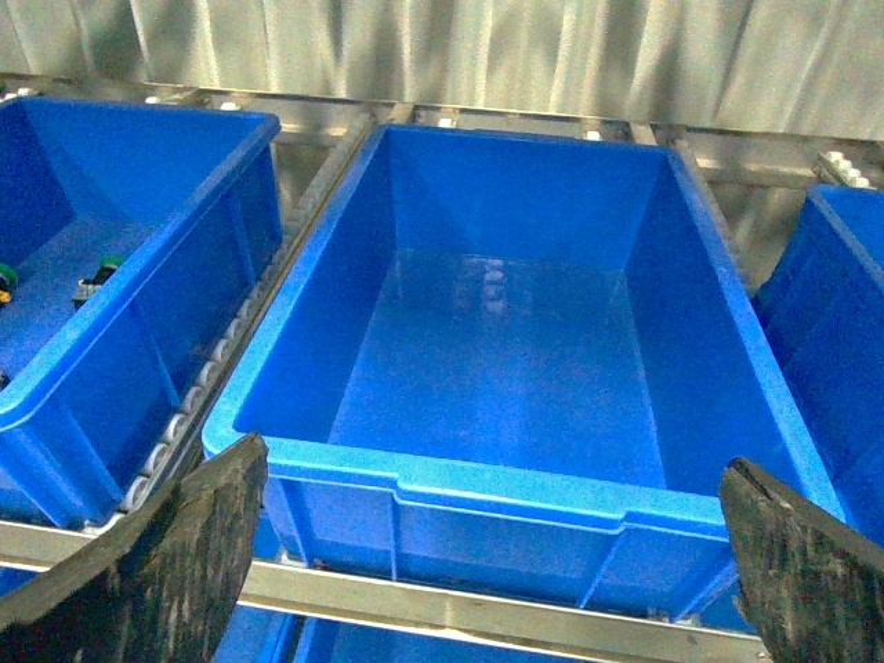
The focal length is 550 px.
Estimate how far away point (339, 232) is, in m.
0.526
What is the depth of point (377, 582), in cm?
39.9
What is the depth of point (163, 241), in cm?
45.8
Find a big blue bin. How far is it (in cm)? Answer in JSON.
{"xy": [504, 376], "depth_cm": 59.5}
